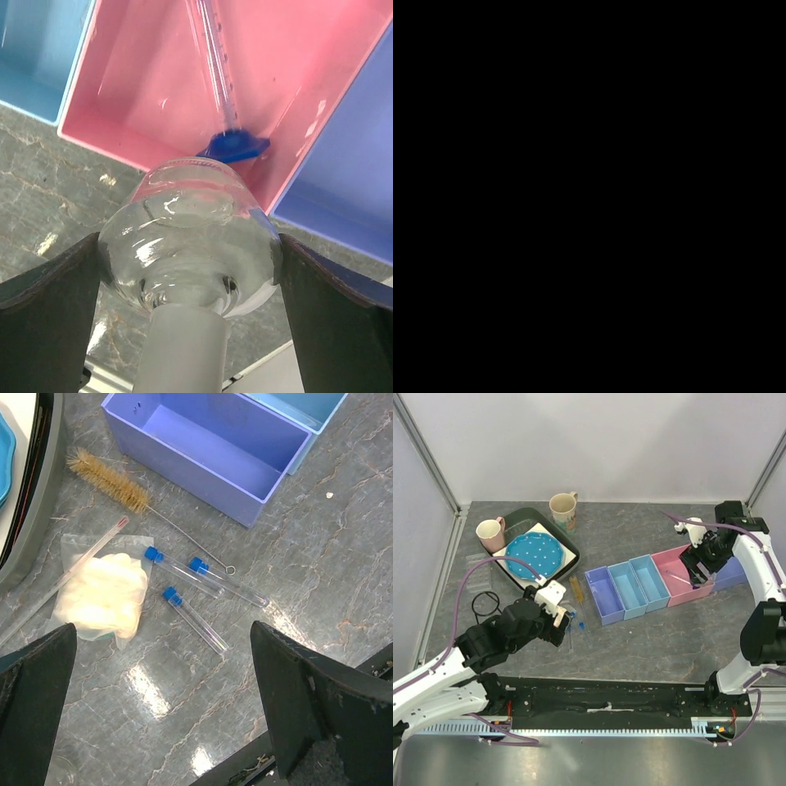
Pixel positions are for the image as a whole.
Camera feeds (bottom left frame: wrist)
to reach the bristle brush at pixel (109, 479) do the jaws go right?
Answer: no
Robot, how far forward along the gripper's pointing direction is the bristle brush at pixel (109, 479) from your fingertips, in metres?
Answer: 0.22 m
